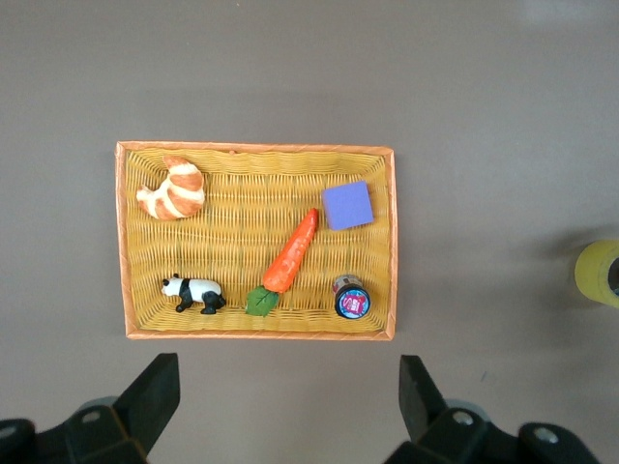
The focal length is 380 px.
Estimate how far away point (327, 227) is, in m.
0.59
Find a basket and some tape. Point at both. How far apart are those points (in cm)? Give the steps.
Basket: pixel (261, 188), depth ~ 59.0 cm
Tape: pixel (596, 273), depth ~ 58.5 cm
Offset across the image ~ 54.4 cm
Depth offset = 59.0 - 58.5 = 0.5 cm
Total distance = sqrt(offset across the image**2 + depth offset**2) = sqrt(54.4**2 + 0.5**2) = 54.4 cm
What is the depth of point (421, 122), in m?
0.59
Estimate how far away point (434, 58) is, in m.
0.59
